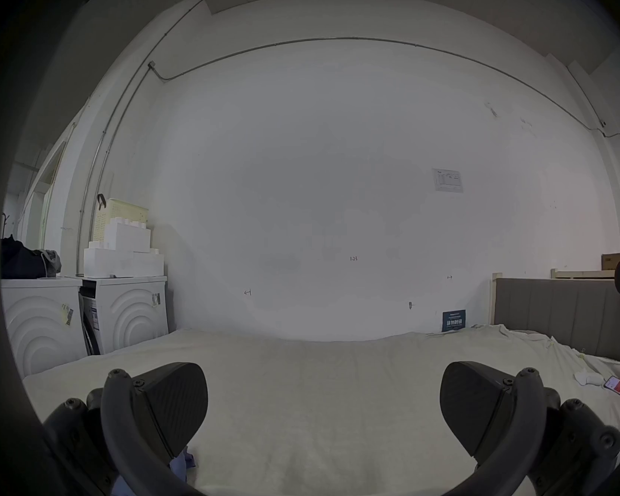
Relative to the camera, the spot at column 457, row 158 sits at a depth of 1158 mm.
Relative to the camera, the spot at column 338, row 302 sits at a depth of 1168 mm.
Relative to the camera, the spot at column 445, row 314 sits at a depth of 1072 mm.
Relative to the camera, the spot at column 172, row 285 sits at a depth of 1338 mm.
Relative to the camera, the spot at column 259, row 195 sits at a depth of 1305 mm.
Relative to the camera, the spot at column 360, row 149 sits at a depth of 1253 mm.
